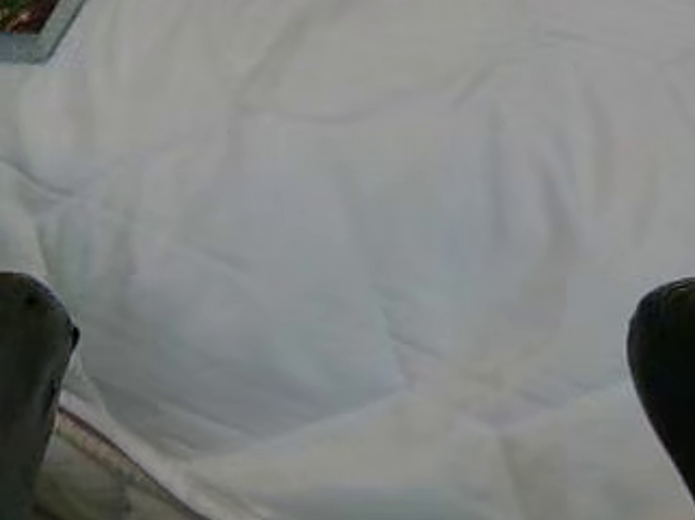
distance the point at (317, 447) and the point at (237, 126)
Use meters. roughly 0.120 m
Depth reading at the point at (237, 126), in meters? The depth is 0.321 m.
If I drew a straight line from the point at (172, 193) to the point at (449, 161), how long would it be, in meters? They're about 0.101 m apart.
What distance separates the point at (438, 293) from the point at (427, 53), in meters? I get 0.096 m.
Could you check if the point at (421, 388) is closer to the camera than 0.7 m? Yes.
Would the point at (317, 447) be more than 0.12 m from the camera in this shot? Yes.
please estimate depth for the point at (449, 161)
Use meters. Roughly 0.296 m.
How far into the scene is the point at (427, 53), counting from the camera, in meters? 0.322 m from the camera.
